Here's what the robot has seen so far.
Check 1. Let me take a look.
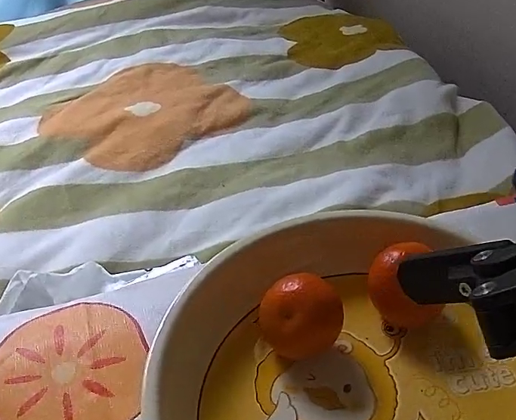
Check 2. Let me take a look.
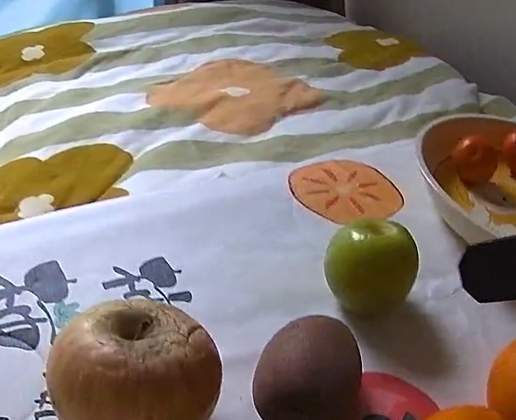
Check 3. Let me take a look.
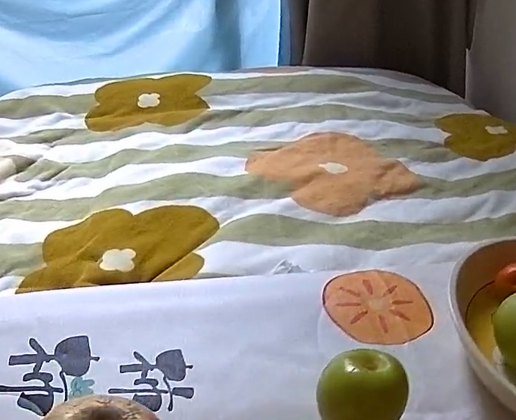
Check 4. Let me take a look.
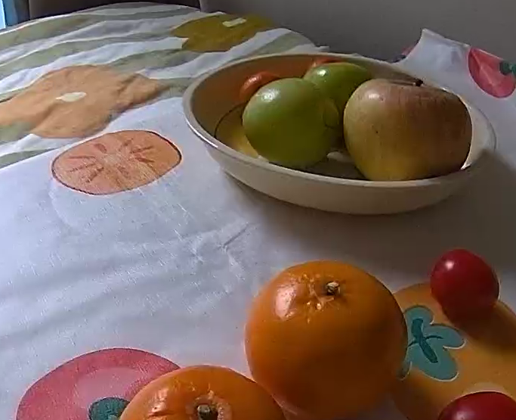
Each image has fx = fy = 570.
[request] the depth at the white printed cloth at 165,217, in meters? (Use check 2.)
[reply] roughly 0.38 m
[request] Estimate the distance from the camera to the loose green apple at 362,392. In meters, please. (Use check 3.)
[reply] roughly 0.29 m
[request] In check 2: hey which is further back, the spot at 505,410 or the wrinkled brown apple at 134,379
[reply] the spot at 505,410
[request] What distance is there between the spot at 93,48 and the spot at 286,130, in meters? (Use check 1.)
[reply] roughly 0.41 m
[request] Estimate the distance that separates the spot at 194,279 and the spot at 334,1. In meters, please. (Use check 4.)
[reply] roughly 1.10 m
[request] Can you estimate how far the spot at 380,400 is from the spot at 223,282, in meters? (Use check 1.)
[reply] roughly 0.09 m
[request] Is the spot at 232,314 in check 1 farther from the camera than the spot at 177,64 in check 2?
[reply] no
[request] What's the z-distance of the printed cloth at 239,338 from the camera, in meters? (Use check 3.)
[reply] roughly 0.38 m
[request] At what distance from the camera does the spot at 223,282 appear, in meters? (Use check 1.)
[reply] roughly 0.25 m
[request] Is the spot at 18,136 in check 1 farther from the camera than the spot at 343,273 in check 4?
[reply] yes
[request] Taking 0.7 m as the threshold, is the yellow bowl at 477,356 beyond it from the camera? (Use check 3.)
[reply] no
